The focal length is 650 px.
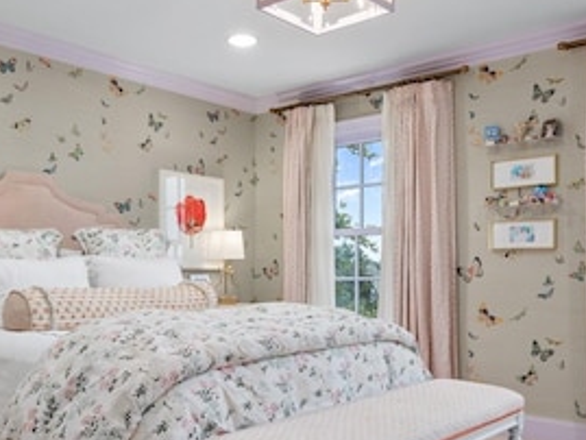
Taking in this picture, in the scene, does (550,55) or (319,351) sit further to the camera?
(550,55)

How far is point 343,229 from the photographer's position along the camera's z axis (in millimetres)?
5052

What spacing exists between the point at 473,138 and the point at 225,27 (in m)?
1.70

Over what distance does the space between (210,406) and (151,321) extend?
0.48 meters

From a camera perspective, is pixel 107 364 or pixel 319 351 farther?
pixel 319 351

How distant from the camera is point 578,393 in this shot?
12.4 feet

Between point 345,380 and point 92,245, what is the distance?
208cm

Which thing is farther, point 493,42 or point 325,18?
point 493,42

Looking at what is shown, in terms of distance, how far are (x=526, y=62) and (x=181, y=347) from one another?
3.09 meters

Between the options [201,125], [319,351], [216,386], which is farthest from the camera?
[201,125]

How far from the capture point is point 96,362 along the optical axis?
1996 mm

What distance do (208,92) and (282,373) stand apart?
130 inches

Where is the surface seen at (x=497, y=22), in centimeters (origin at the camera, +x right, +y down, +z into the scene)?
(114, -108, 387)

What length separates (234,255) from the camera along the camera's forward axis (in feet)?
15.3

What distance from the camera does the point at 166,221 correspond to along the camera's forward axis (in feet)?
15.4

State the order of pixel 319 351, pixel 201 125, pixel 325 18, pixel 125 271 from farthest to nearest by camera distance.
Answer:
pixel 201 125, pixel 125 271, pixel 325 18, pixel 319 351

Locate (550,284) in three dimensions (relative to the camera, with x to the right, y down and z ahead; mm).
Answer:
(1523, 401, 3938)

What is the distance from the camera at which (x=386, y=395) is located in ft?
7.99

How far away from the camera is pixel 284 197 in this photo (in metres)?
5.15

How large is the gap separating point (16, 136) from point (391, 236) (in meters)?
2.48

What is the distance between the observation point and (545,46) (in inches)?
159

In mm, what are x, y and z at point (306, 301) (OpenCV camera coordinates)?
(92, 634, 4889)

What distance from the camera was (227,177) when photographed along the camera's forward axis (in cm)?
523
